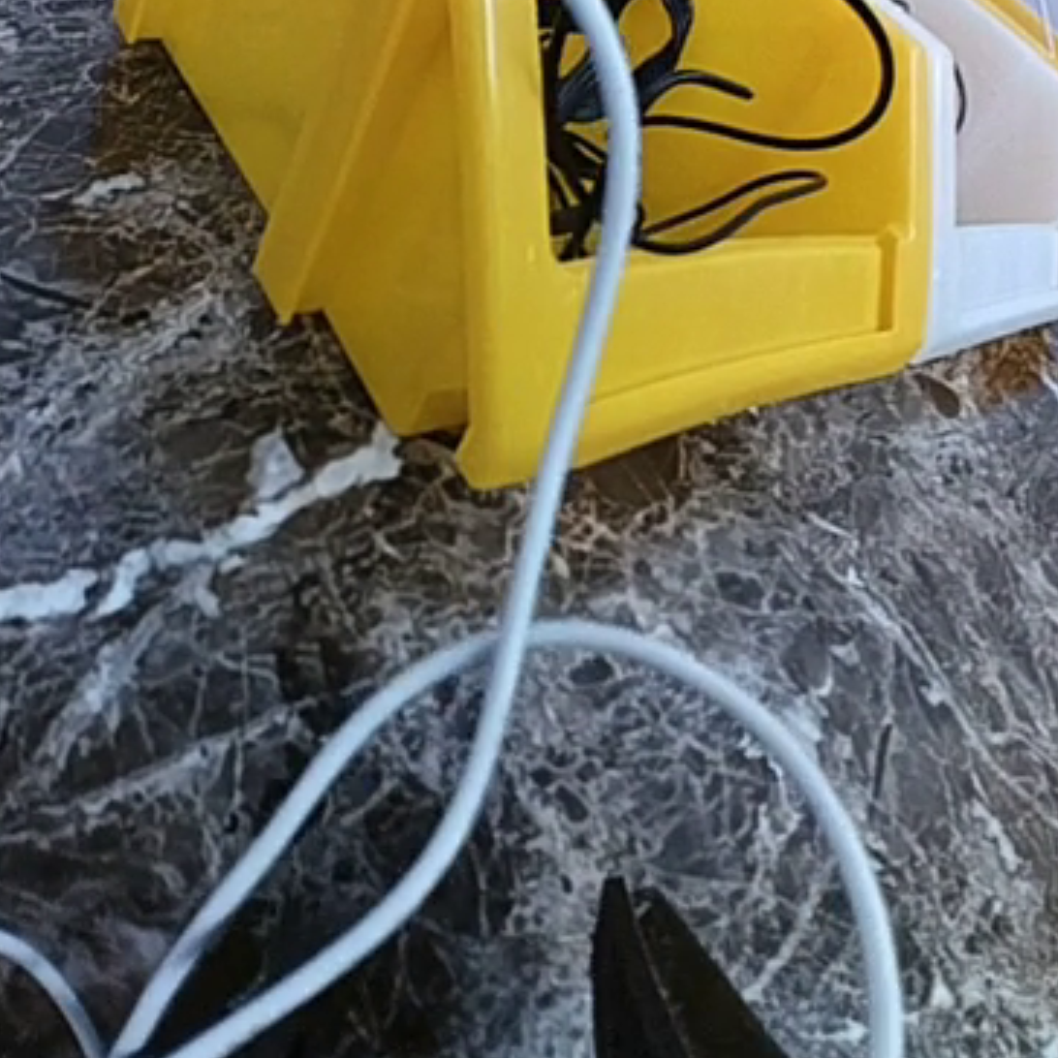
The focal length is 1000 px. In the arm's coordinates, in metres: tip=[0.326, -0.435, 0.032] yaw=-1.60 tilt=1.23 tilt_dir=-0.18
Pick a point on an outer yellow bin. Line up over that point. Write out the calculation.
Outer yellow bin: pixel (408, 143)
Where the gripper would land: (392, 975)
Offset right in the picture ≈ -0.017 m
Offset up in the picture ≈ 0.097 m
Picture right, in the arm's axes = (cos(yaw), sin(yaw)) = (cos(-1.60), sin(-1.60)) = (-0.029, -1.000)
Picture up, in the arm's axes = (-sin(yaw), cos(yaw)) = (1.000, -0.029)
Move = offset right × picture right + offset up × picture up = -0.017 × (-0.029, -1.000) + 0.097 × (1.000, -0.029) = (0.097, 0.014) m
New position = tip + move = (0.326, -0.435) + (0.097, 0.014) = (0.423, -0.421) m
Distance to move = √(0.097² + 0.014²) = 0.098 m
Lined up before moving (within 0.02 m)? 0.098 ≥ 0.02, so no
